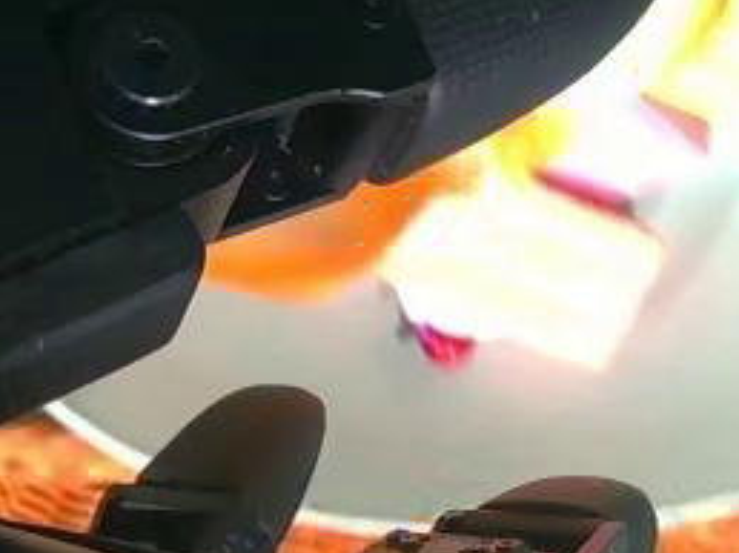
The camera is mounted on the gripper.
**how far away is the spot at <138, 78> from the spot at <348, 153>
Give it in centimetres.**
2.2 cm.

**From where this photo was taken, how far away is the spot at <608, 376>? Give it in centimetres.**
28.3 cm.

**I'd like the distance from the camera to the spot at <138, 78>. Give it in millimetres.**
79 mm.

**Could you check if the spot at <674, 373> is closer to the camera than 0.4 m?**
Yes.

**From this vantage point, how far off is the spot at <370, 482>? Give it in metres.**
0.253 m.

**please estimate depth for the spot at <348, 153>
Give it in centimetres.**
9.5 cm.

